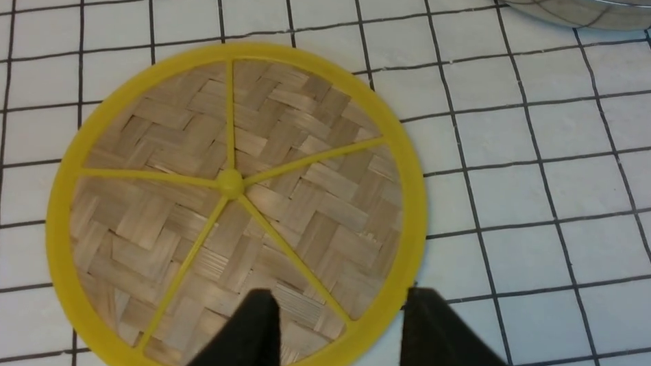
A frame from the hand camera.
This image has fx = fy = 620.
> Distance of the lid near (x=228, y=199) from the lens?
approx. 34 cm
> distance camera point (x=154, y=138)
approx. 36 cm
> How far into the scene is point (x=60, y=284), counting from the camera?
approx. 34 cm
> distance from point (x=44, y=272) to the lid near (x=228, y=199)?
approx. 12 cm
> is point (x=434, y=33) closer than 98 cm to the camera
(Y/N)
Y
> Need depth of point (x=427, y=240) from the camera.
approx. 36 cm
